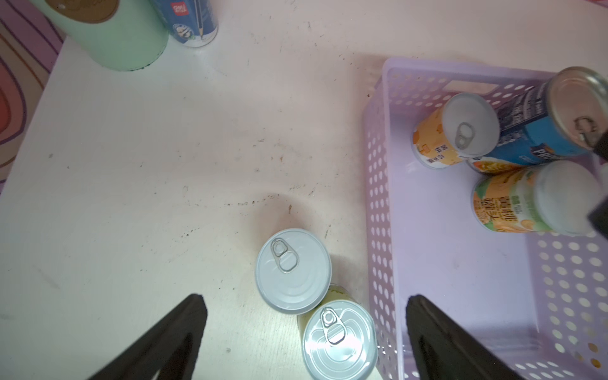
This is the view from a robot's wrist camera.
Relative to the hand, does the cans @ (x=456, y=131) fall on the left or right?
Right.
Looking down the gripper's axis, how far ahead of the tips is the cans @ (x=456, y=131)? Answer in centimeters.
18.9 cm.
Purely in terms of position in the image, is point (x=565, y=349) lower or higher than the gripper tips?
Lower.
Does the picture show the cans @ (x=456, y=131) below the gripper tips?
No.
